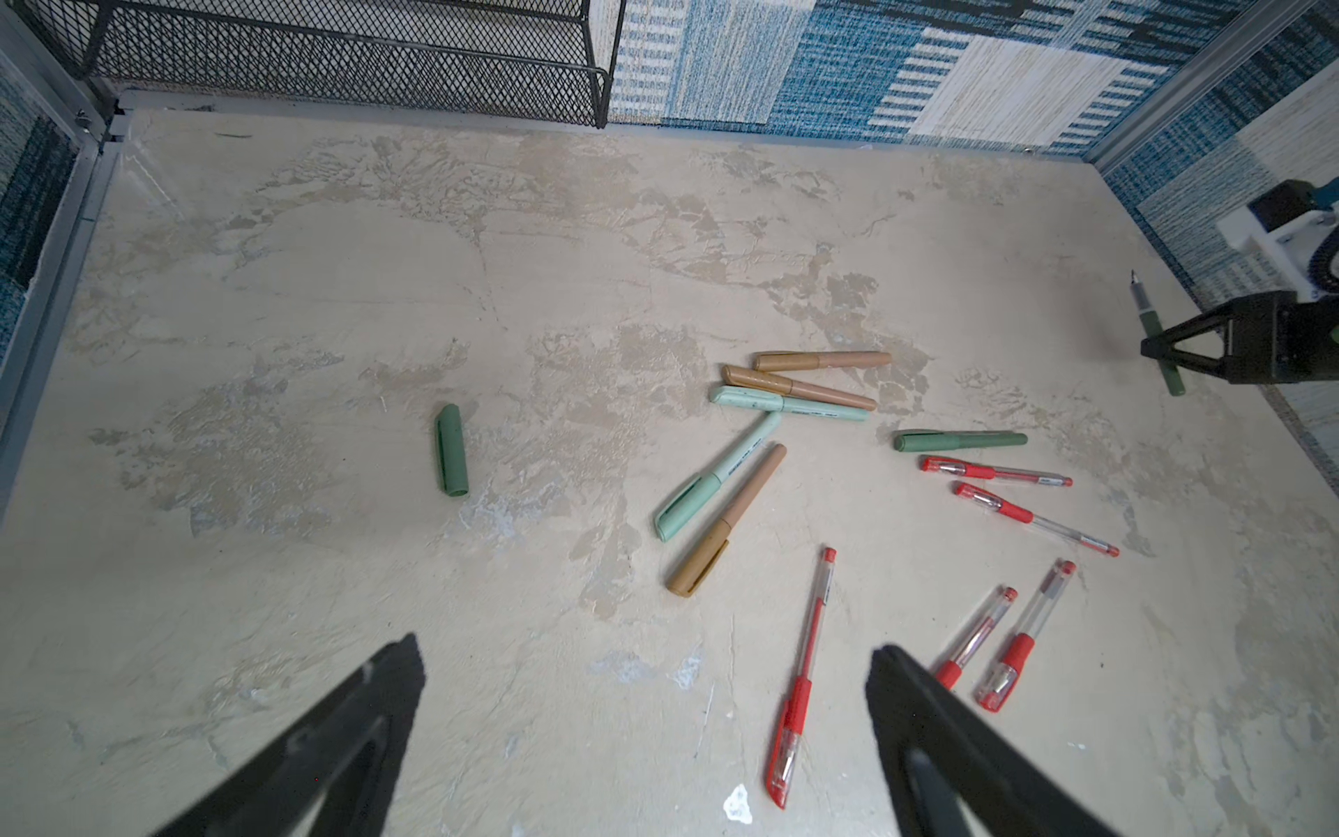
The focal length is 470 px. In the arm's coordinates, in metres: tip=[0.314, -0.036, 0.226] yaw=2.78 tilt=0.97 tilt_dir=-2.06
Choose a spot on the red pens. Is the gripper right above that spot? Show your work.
Red pens: at (803, 684)
Going straight down, the gripper lands at: (568, 676)
Gap right in the picture: about 0.146 m
Gap up in the picture: about -0.006 m
Picture right, in the arm's axes = (cos(yaw), sin(yaw)) = (cos(2.78), sin(2.78)) = (-0.935, 0.354)
Picture up, in the arm's axes = (-sin(yaw), cos(yaw)) = (-0.354, -0.935)
Move = gap right * picture right + gap up * picture up = 0.146 * (-0.935, 0.354) + (-0.006) * (-0.354, -0.935) = (-0.134, 0.057) m
New position = tip + move = (0.314, -0.036) + (-0.134, 0.057) = (0.180, 0.021) m
Length of the move = sqrt((-0.134)^2 + 0.057^2) = 0.146 m
Lined up (within 0.02 m)? 0.146 >= 0.02, so no
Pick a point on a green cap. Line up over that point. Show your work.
Green cap: at (452, 452)
Going straight down, the gripper lands at: (568, 676)
Gap right in the picture: about -0.084 m
Gap up in the picture: about 0.120 m
Picture right, in the arm's axes = (cos(yaw), sin(yaw)) = (cos(2.78), sin(2.78)) = (-0.935, 0.354)
Picture up, in the arm's axes = (-sin(yaw), cos(yaw)) = (-0.354, -0.935)
Move = gap right * picture right + gap up * picture up = -0.084 * (-0.935, 0.354) + 0.120 * (-0.354, -0.935) = (0.036, -0.142) m
New position = tip + move = (0.314, -0.036) + (0.036, -0.142) = (0.350, -0.178) m
Length of the move = sqrt(0.036^2 + (-0.142)^2) = 0.146 m
Lined up before moving (within 0.02 m)? 0.146 >= 0.02, so no
